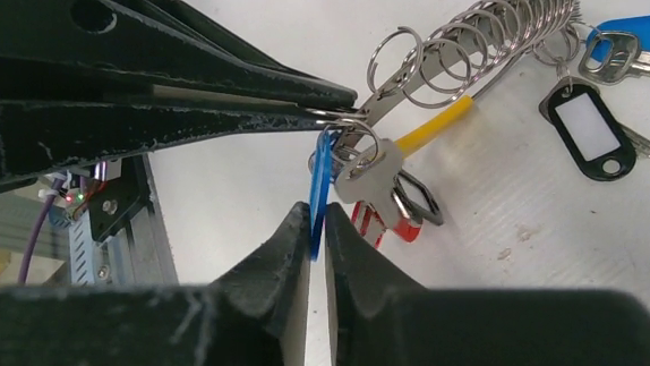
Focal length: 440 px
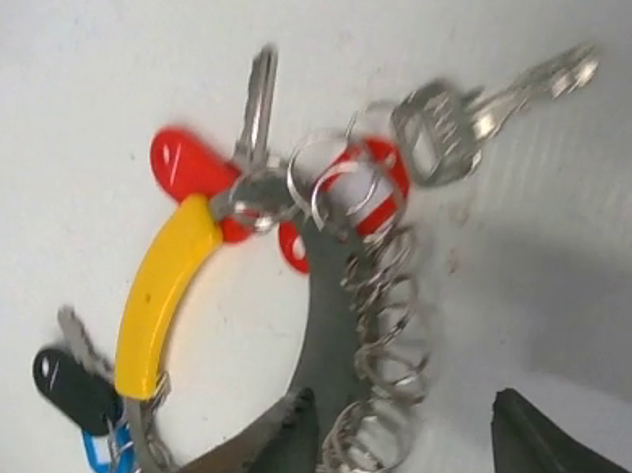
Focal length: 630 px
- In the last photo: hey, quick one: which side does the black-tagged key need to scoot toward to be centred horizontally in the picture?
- Right.
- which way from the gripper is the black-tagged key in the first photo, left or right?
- Right.
